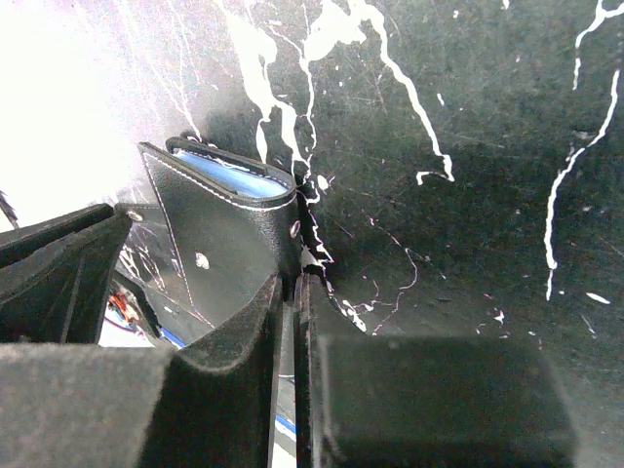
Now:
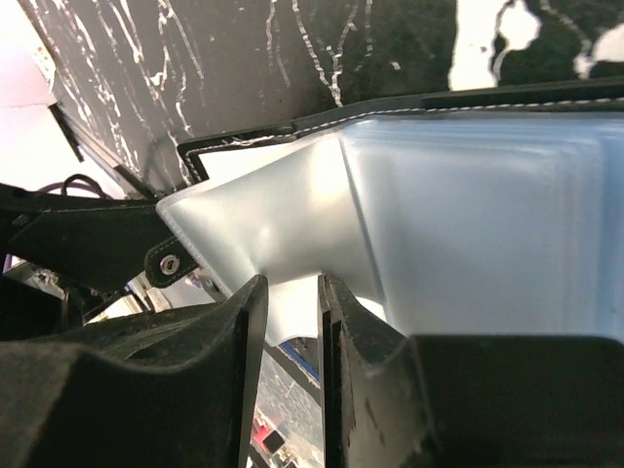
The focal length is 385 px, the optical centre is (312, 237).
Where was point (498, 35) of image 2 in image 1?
[259, 54]
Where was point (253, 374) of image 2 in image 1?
on the gripper
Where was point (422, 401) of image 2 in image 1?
on the gripper
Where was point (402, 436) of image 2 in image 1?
on the gripper
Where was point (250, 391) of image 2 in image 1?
on the gripper
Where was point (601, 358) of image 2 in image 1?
on the gripper
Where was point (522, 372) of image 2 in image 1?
on the gripper
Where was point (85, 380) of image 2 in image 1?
on the gripper
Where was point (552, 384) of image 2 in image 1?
on the gripper
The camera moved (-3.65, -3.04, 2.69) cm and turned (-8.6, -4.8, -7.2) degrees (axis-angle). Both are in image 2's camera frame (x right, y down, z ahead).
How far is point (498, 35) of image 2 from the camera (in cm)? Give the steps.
Match in image 1: (259, 54)
Lens distortion: small
Corrected for the turn = (259, 54) rotated by (8.6, 4.8, 7.2) degrees = (317, -25)
Shift in x = 317 - 498 = -181 px
Pixels from centre = 317 - 312 = 5 px
Depth = (focal length * move right - pixels from centre * move ahead) / shift = (385 * (-3.65) - 5 * 2.69) / (-181) = (-1405.25 - 13.45) / (-181) = -1418.7 / (-181) = 7.8 cm
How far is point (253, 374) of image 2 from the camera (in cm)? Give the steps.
Match in image 1: it moves with the camera, so can't triangulate
Depth ≈ 11.3 cm
